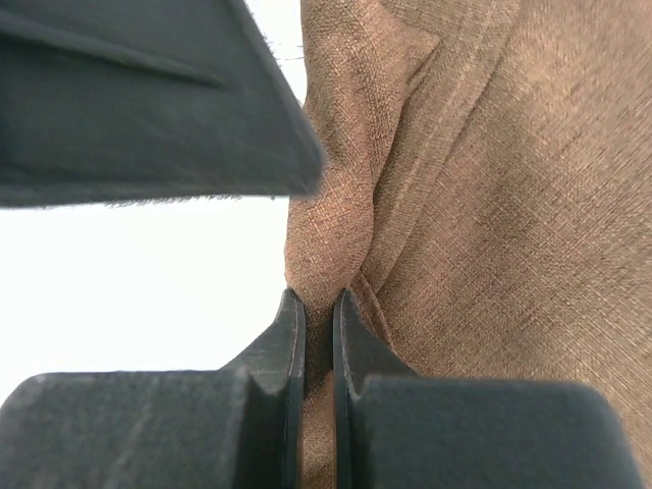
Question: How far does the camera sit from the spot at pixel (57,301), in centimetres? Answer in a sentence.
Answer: The estimated depth of the spot at pixel (57,301) from the camera is 23.6 centimetres.

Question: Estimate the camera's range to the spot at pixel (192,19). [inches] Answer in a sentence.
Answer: The estimated depth of the spot at pixel (192,19) from the camera is 2.7 inches.

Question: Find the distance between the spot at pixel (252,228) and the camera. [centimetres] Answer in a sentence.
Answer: From the lens, the spot at pixel (252,228) is about 18.0 centimetres away.

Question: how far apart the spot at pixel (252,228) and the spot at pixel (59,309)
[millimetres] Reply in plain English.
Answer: Straight-line distance, the spot at pixel (252,228) to the spot at pixel (59,309): 144 millimetres.

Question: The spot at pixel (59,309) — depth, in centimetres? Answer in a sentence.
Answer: The spot at pixel (59,309) sits 23.6 centimetres from the camera.

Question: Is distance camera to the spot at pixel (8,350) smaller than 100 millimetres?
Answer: Nope.

